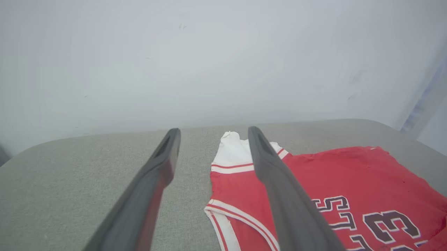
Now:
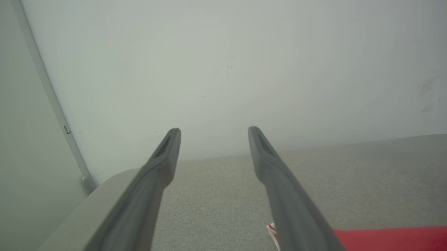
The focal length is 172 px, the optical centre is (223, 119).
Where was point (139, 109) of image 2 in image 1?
[61, 66]
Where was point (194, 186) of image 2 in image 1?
[130, 162]
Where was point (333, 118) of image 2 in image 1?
[279, 97]
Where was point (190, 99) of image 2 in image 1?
[131, 60]
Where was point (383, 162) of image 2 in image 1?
[315, 141]
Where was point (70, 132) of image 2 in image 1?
out of view
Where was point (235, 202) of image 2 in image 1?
[176, 179]
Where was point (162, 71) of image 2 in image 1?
[94, 20]
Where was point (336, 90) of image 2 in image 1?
[286, 70]
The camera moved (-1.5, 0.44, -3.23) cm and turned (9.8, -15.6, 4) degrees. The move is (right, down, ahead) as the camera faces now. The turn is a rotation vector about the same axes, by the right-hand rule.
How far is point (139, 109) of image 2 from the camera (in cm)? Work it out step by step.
Same point in image 1: (61, 66)
Lens distortion: too large to triangulate
Depth ≈ 63.6 cm
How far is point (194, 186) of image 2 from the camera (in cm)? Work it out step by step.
Same point in image 1: (130, 162)
Lens distortion: small
Without the rotation = (130, 162) rotated by (-9.8, 15.6, -4) degrees = (184, 194)
Disparity in x = 184 - 194 = -10 px
Pixels from centre = 184 - 223 = -39 px
Depth = (focal length × move right - pixels from centre × move ahead) / disparity = (172 × (-1.5) - (-39) × (-3.23)) / (-10) = (-258 - 125.97) / (-10) = -383.97 / (-10) = 38.4 cm
